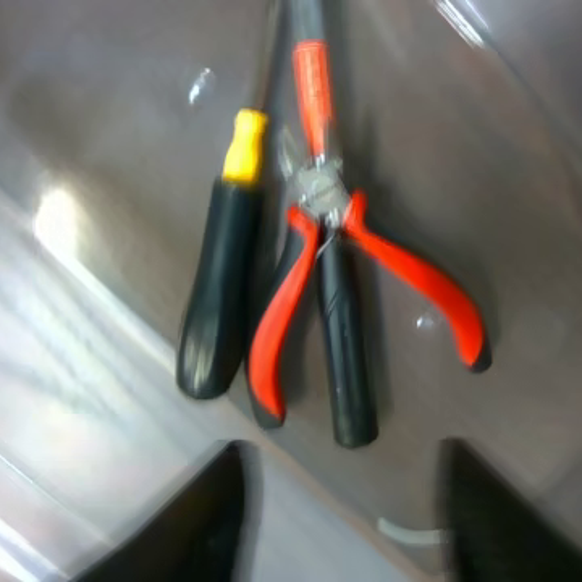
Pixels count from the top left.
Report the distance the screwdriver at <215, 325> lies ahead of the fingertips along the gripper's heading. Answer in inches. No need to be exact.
Approximately 3 in.
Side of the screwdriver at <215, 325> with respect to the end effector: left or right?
My answer: left.
